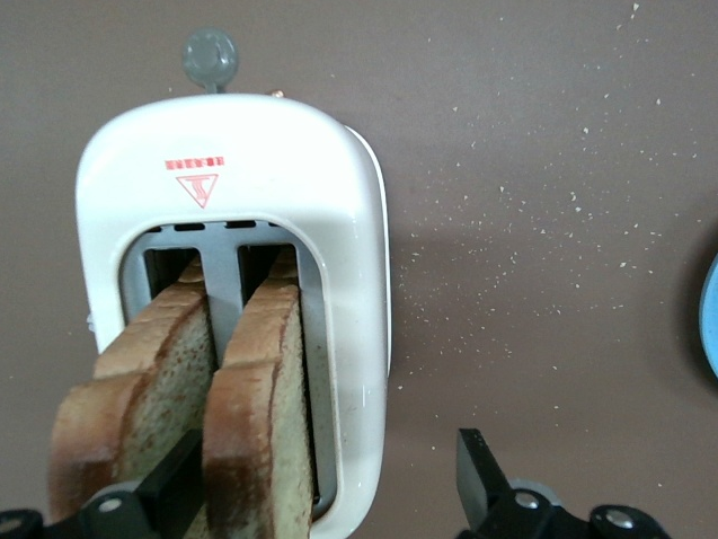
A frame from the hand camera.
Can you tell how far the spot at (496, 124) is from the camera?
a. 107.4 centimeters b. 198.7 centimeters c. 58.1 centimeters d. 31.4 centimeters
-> d
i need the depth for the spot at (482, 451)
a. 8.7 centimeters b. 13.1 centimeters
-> b
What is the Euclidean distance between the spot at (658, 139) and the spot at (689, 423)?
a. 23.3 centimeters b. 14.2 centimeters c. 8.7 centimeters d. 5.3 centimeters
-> a
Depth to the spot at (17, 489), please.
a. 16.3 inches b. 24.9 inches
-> a
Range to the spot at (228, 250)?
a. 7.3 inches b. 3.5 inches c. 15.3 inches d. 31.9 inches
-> a
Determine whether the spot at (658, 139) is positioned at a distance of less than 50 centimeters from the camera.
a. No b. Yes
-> b
